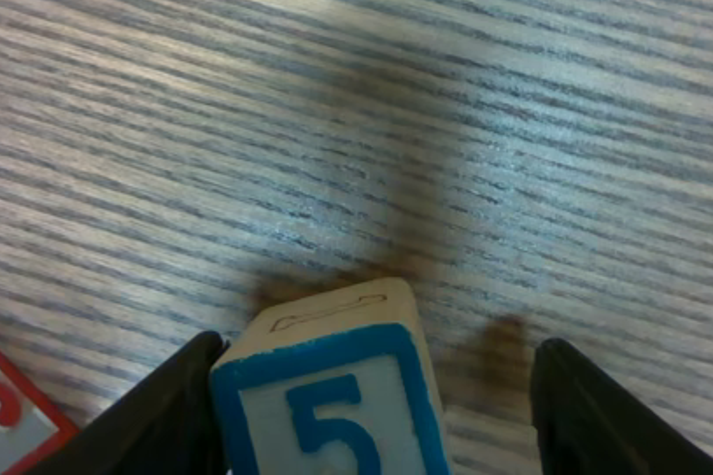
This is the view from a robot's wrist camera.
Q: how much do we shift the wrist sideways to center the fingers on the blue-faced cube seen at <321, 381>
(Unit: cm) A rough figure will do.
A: Left 1 centimeter
